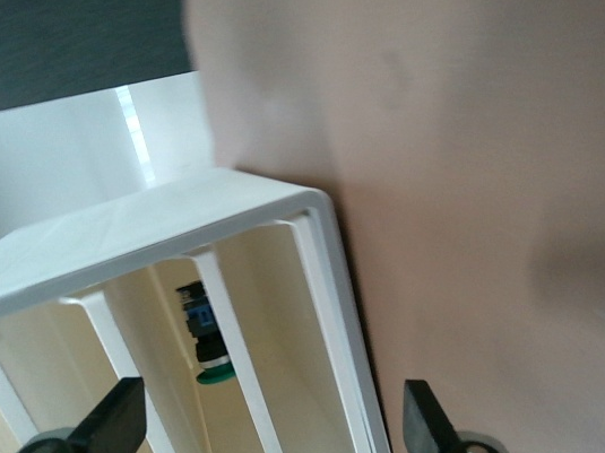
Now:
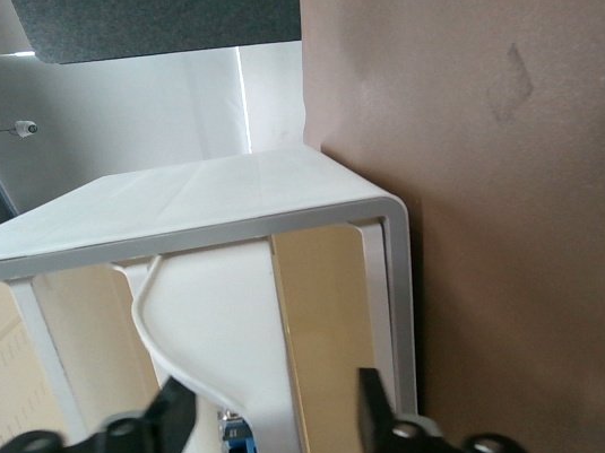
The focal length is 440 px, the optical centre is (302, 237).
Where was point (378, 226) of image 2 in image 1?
[305, 217]
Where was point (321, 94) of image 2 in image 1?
[226, 117]
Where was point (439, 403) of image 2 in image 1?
[387, 360]
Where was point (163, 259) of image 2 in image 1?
[117, 283]
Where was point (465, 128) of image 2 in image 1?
[363, 120]
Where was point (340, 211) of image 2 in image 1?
[272, 210]
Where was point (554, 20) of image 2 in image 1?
[412, 29]
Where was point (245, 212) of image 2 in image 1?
[187, 226]
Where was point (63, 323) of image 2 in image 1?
[21, 368]
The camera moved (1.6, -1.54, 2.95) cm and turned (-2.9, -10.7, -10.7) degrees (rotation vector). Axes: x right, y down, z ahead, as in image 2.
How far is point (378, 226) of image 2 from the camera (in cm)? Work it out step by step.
In image 1: (305, 217)
Lens distortion: small
Without the rotation = (305, 217) rotated by (2.9, 10.7, 10.7) degrees = (394, 203)
Disparity in y = 203 - 226 = -23 px
Pixels from centre = 203 - 237 = -34 px
Depth = (focal length * move down - pixels from centre * move ahead) / disparity = (440 * (-1.54) - (-34) * 2.95) / (-23) = (-677.6 - (-100.3)) / (-23) = -577.3 / (-23) = 25.1 cm
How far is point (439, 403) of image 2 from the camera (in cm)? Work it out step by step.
In image 1: (387, 360)
Lens distortion: small
Without the rotation = (387, 360) rotated by (2.9, 10.7, 10.7) degrees = (450, 364)
Disparity in y = 364 - 403 = -39 px
Pixels from centre = 364 - 237 = 127 px
Depth = (focal length * move down - pixels from centre * move ahead) / disparity = (440 * (-1.54) - 127 * 2.95) / (-39) = (-677.6 - 374.65) / (-39) = -1052.25 / (-39) = 27.0 cm
